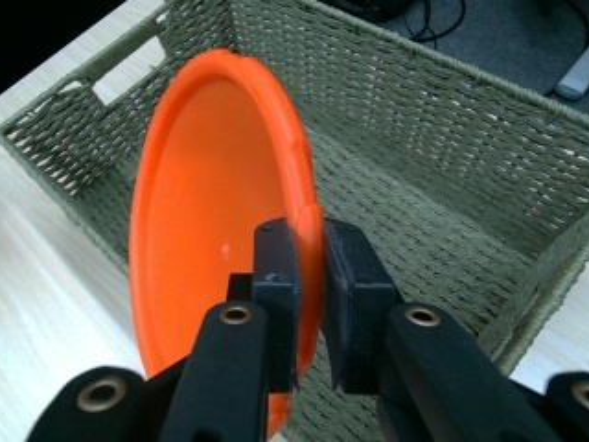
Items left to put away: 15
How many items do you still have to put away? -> I have 15 items left to put away.
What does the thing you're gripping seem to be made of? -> It seems to be made of plastic.
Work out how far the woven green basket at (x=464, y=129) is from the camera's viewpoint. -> roughly 327 mm
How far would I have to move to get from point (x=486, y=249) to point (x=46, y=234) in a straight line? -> roughly 420 mm
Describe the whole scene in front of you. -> My dark gripper jaws are closed on the rim of a bright orange, round dish, which is tilted up on its side. Behind and below it is a rectangular woven basket in a grey-green colour, with a handle opening at one end, resting on a pale surface. Some dark cables lie on a dark grey surface beyond the basket.
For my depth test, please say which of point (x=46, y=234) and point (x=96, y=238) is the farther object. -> point (x=46, y=234)
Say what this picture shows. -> A black gripper is holding a round orange dish on its edge over a woven grey-green basket.
